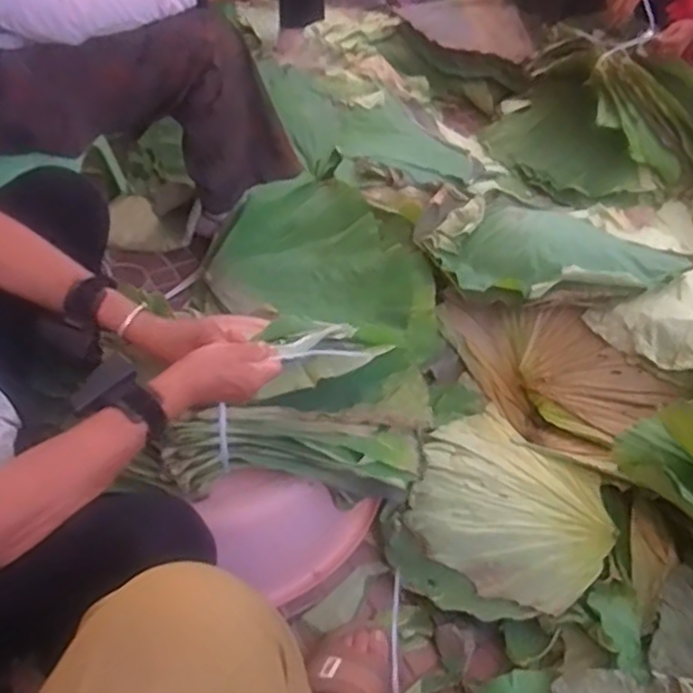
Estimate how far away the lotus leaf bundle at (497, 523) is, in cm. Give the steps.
Edges: (423, 452), (603, 568)
Physical size ≈ 31.5 cm
Size in the image = √((603 - 423)² + (568 - 452)²) = 214 px
Focal length ≈ 690 px
Depth = focal length · physical size / size in the image = 690 · 31.5 / 214 = 101.6 cm
